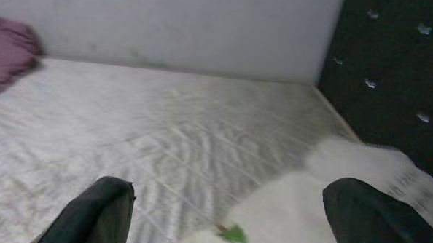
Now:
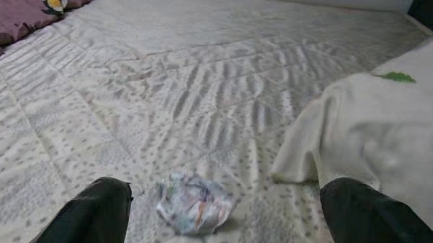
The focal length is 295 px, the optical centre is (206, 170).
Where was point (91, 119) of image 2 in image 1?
out of view
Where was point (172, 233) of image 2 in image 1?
out of view
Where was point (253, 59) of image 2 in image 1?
[157, 158]
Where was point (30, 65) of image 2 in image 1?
out of view
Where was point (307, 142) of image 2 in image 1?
out of view
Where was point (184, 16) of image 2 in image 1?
[102, 103]
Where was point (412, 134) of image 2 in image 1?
out of view
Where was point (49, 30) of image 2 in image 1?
out of view
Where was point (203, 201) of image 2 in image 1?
out of view
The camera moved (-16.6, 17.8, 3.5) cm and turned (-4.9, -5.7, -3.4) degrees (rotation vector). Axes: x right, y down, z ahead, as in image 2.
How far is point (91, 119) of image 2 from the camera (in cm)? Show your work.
Match in image 1: out of view, so can't triangulate
Depth by eye ≈ 49.0 cm
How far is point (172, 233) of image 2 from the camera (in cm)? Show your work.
Match in image 1: out of view, so can't triangulate
Depth by eye ≈ 33.2 cm
